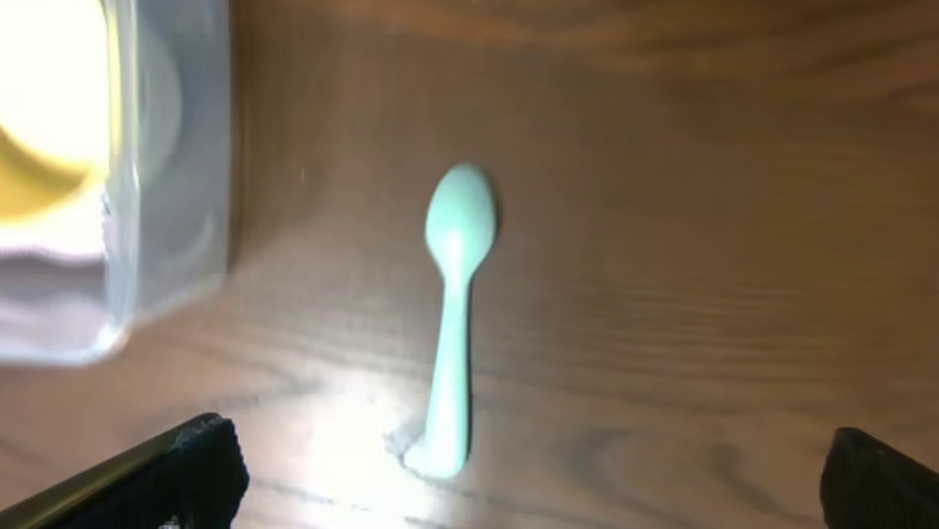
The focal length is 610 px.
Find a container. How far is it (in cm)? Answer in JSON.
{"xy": [34, 222], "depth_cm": 24.9}
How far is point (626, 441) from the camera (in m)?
0.316
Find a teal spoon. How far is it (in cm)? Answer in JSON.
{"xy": [460, 226], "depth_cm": 29.4}
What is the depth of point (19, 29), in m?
0.254
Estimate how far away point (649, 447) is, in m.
0.316
